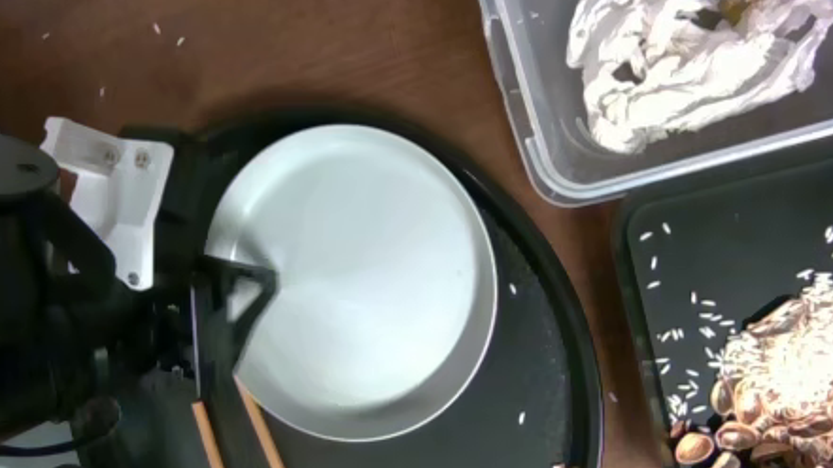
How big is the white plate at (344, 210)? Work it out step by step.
Physical size ≈ 18.9 cm
Edges: (317, 129), (397, 434)
Apparent size = √((397 − 317)² + (434 − 129)²) = 315 px
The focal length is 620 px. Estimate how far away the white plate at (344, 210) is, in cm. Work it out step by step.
Distance from the camera = focal length × physical size / apparent size = 620 × 18.9 / 315 = 37.2 cm
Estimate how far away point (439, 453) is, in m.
0.369
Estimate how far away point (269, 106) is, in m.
0.390
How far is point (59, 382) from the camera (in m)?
0.244
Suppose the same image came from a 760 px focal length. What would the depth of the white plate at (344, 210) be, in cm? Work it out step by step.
Distance from the camera = focal length × physical size / apparent size = 760 × 18.9 / 315 = 45.6 cm
